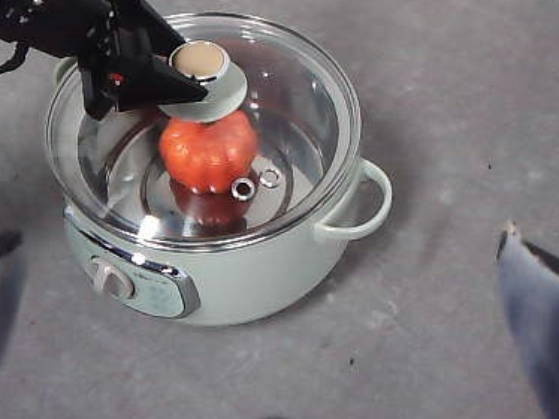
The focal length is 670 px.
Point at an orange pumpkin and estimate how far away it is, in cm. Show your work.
Position in the image: (204, 154)
Opposite edges: (162, 159), (256, 148)
Apparent size = sqrt((256 - 162)^2 + (159 - 148)^2) = 95 px
Real size: about 7.8 cm
Depth = focal length * real size / apparent size = 670 * 7.8 / 95 = 55.0 cm
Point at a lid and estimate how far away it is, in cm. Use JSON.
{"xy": [301, 106], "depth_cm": 58.7}
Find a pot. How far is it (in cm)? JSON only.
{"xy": [184, 256], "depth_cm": 45.1}
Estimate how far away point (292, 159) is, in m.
0.613
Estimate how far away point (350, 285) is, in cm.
57.6
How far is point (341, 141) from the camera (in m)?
0.512
